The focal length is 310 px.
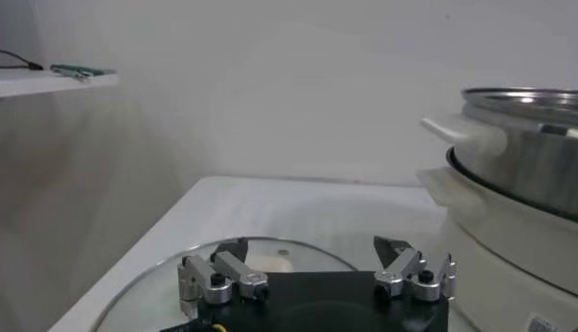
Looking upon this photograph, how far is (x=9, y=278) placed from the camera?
85.8 cm

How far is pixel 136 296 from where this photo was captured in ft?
1.125

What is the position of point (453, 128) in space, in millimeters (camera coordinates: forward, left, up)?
(264, -141, 32)

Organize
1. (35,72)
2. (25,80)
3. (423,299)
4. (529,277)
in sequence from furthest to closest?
1. (35,72)
2. (25,80)
3. (529,277)
4. (423,299)

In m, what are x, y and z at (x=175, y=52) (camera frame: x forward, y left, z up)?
(0.611, 0.219, 0.218)

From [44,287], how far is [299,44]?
927 millimetres

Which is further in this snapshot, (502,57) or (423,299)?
(502,57)

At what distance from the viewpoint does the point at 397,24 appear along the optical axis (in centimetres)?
55.1

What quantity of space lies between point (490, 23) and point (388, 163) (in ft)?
0.994

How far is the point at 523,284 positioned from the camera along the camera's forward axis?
24.2cm

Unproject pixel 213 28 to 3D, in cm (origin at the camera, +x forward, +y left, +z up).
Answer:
(58.9, 14.1, 25.7)

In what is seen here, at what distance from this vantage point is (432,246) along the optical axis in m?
0.442

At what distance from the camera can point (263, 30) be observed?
1.904 feet

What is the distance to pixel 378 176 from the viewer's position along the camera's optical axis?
65.5 cm

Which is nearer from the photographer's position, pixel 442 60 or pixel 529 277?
pixel 529 277

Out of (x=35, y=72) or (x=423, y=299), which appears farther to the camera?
(x=35, y=72)

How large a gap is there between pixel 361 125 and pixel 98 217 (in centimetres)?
65.3

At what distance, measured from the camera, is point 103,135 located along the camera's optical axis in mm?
687

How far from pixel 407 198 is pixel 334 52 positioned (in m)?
0.308

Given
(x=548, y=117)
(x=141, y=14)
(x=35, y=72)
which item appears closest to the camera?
(x=548, y=117)

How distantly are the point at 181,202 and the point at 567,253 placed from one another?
1.694ft

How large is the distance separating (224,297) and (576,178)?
23.4cm

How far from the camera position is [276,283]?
16.6 centimetres
